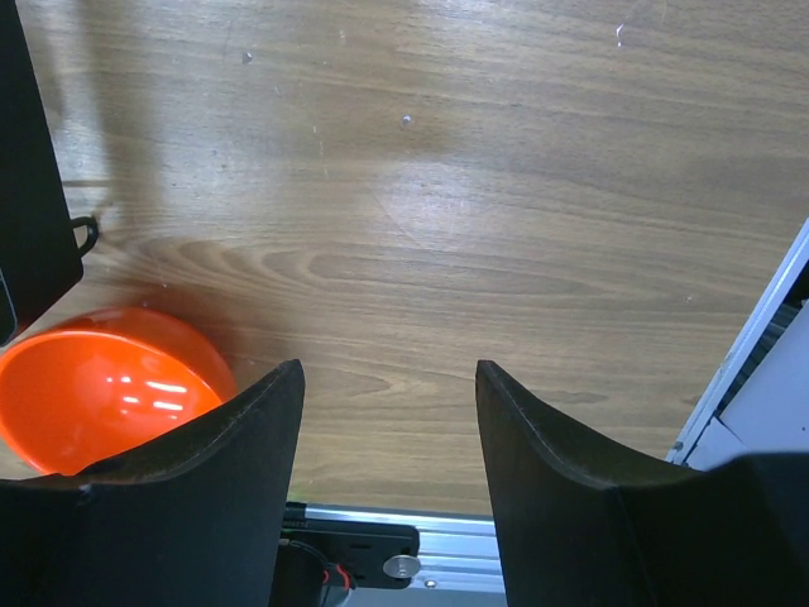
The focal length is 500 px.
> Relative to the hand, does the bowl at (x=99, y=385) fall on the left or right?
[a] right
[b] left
b
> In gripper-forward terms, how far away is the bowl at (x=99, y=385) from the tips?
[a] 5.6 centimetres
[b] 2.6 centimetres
a
